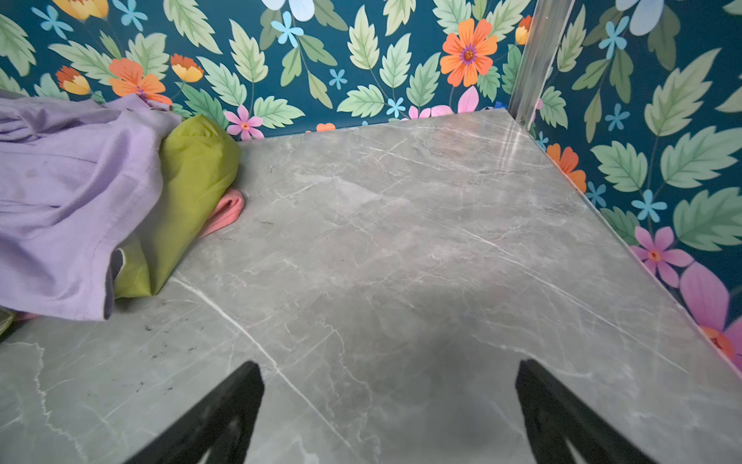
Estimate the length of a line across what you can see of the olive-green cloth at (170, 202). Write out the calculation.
True size ≈ 18.6 cm
Opposite edges: (114, 289), (220, 127)
Size in pixels = √((220 - 114)² + (289 - 127)²) = 194 px
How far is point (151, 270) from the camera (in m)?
0.240
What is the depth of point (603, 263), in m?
0.241
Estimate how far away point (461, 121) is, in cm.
41.3
